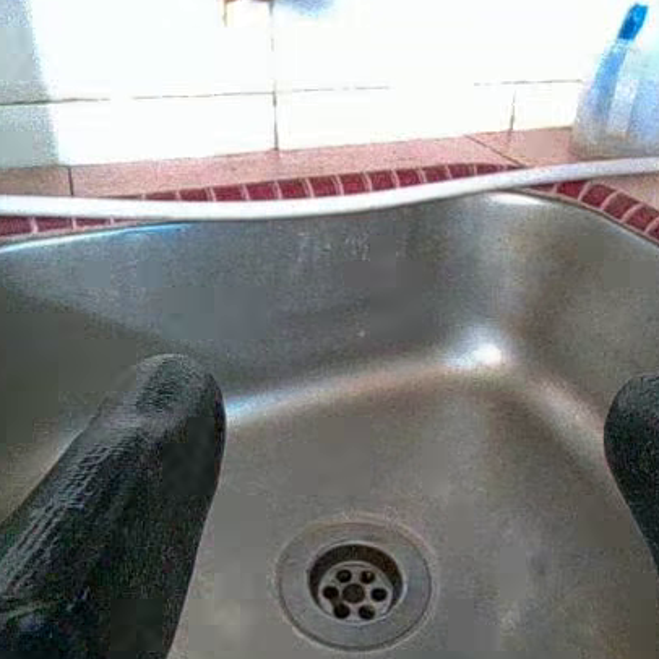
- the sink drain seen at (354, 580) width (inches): 3
